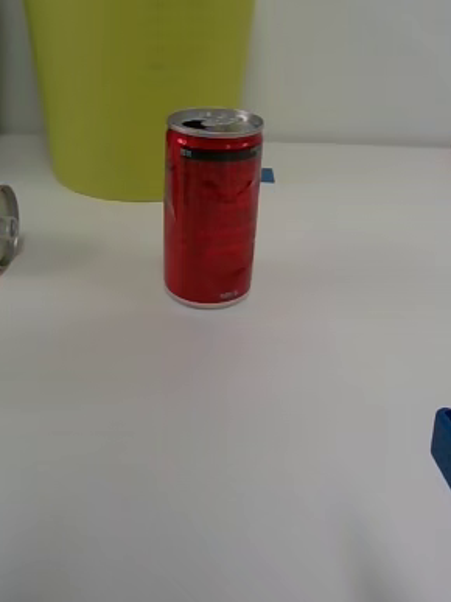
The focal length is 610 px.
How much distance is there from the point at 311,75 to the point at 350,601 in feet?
1.710

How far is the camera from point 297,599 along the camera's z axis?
0.691 feet

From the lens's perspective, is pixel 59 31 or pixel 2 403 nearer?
pixel 2 403

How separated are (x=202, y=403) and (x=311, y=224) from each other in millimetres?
221

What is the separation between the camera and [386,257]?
0.428 metres

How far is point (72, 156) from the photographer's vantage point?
482mm

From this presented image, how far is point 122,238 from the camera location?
16.90 inches

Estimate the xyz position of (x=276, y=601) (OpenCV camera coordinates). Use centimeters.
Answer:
(1.7, 9.9, 21.0)

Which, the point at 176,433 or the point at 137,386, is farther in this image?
the point at 137,386

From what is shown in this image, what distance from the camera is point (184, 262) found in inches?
13.41

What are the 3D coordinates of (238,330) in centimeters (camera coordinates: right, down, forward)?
(0.7, 1.6, 34.1)

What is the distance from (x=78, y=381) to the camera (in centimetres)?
29.7

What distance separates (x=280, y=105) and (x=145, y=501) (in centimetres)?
48.7

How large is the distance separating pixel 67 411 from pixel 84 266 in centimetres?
13.6

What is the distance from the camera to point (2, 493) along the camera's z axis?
239 millimetres

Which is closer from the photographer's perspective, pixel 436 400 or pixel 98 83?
pixel 436 400

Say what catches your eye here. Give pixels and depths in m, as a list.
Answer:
- short red can [213,209]: 0.318 m
- light green bin [136,25]: 0.409 m

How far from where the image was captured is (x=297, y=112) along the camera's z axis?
63.3 cm
